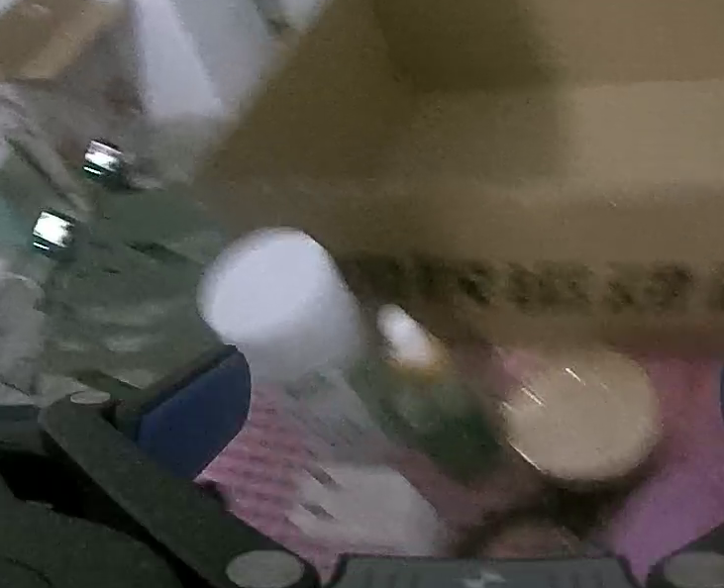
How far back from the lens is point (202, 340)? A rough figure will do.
71 centimetres or so.
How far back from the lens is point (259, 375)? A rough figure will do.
28 centimetres or so.
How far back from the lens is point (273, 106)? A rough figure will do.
37 centimetres or so.
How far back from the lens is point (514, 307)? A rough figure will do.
31 centimetres or so.
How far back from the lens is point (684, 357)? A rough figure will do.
30 centimetres or so.
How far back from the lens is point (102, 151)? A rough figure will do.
135 centimetres or so.
